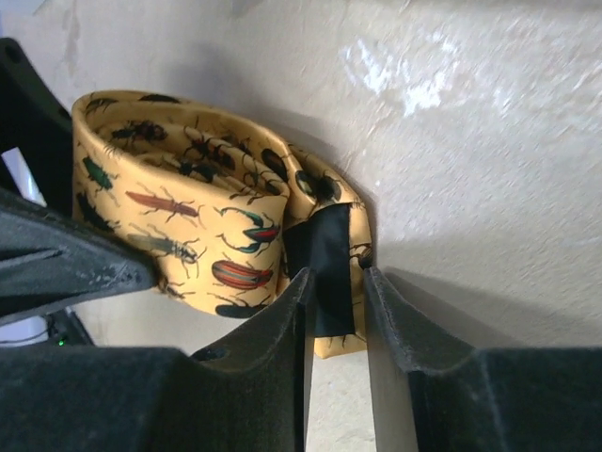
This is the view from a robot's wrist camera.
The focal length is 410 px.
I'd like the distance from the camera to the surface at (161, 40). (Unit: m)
0.247

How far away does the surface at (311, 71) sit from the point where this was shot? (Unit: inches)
6.2

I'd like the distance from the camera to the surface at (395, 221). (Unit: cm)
13.9

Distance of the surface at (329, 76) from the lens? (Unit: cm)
15.2

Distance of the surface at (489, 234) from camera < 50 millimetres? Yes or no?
no

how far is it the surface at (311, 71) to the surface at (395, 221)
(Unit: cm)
6.7

